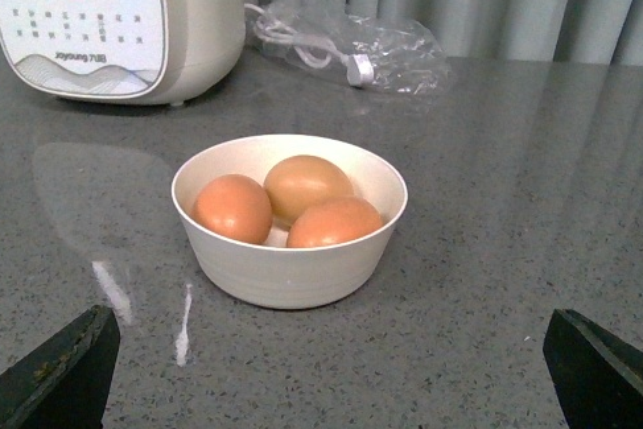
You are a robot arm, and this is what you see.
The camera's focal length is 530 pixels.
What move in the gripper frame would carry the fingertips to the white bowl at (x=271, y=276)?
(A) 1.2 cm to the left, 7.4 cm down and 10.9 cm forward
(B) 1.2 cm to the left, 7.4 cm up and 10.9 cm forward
A
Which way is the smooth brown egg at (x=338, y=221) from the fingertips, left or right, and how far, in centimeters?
1.9 cm to the right
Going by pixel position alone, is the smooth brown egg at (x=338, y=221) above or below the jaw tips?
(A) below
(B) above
B
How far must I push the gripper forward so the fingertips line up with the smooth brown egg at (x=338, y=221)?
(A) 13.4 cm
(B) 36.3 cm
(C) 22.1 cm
A
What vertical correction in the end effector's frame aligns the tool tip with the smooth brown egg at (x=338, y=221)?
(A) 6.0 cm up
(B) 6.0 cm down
B
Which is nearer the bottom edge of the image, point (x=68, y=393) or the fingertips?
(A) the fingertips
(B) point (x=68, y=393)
B
